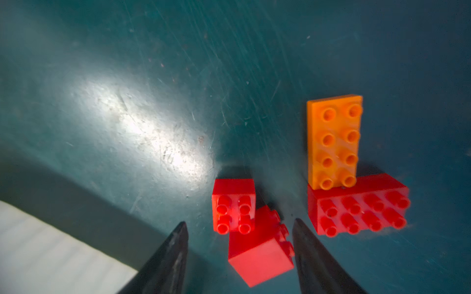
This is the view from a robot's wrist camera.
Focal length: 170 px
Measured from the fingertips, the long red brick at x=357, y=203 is 8.9 cm away.
